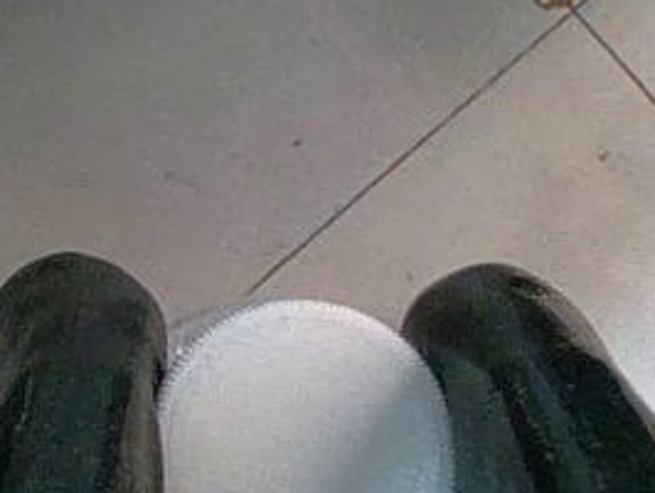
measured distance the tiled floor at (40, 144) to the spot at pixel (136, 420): 622 mm
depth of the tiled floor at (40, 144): 666 mm
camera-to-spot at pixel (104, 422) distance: 72 mm
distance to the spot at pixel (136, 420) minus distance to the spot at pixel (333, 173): -590 mm
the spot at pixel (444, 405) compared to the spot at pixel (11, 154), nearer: the spot at pixel (444, 405)
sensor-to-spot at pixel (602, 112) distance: 672 mm
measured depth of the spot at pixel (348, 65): 666 mm
